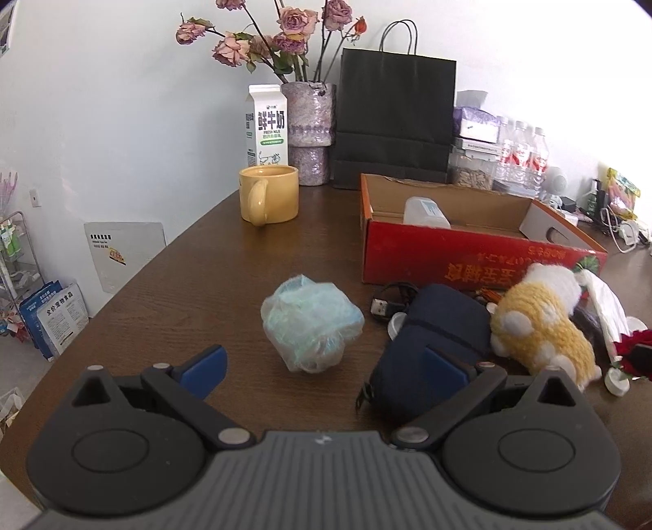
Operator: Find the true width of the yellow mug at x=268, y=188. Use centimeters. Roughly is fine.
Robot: I'd say 9 centimeters.
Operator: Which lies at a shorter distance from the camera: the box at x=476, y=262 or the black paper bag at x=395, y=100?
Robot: That's the box.
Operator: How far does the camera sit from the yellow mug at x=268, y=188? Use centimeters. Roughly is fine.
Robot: I'd estimate 43 centimeters.
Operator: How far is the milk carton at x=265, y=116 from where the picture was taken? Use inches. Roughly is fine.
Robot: It's about 22 inches away.
